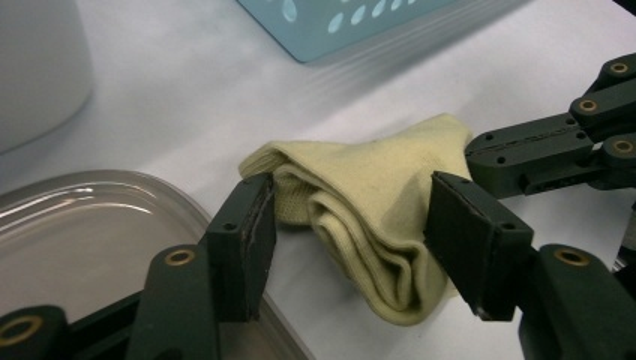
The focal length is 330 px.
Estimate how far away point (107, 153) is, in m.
0.108
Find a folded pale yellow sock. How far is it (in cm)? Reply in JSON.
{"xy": [375, 195], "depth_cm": 8.4}
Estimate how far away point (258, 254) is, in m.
0.077
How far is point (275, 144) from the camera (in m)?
0.088
